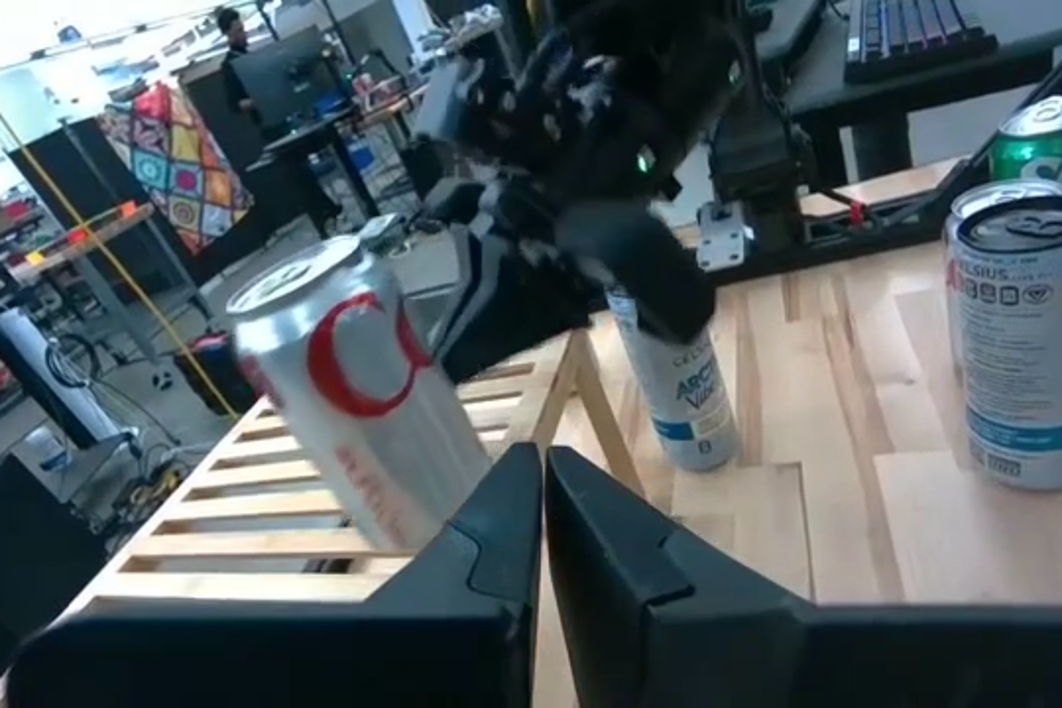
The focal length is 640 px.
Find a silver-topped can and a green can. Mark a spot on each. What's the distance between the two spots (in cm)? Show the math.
Silver-topped can: pixel (341, 366), depth ≈ 20.5 cm
Green can: pixel (1053, 138), depth ≈ 43.5 cm
Difference across the image ≈ 46.5 cm
Depth difference = 43.5 - 20.5 = 23.0 cm
Total distance = √(difference across the image² + depth difference²) = √(46.5² + 23.0²) = 51.9 cm
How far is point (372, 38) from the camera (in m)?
4.861
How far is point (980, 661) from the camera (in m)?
0.035
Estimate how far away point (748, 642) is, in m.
0.040
